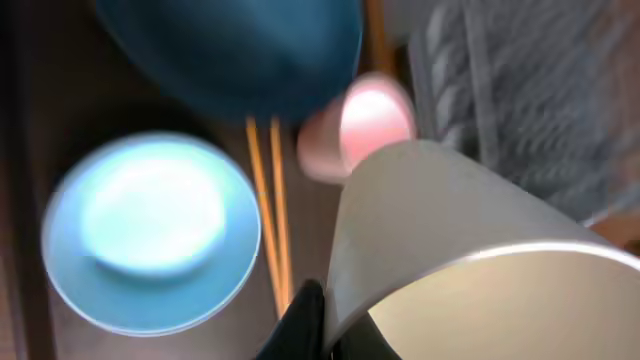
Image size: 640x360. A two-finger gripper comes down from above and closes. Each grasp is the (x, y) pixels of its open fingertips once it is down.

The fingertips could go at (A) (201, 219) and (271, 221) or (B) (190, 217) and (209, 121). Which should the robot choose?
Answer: A

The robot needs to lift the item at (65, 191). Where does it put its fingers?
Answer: [[138, 129], [163, 250]]

